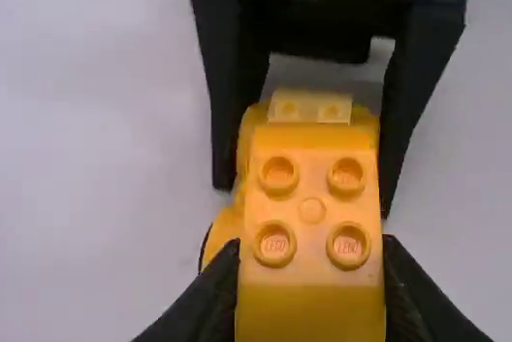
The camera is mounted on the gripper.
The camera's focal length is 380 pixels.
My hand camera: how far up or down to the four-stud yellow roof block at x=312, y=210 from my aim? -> 0.013 m up
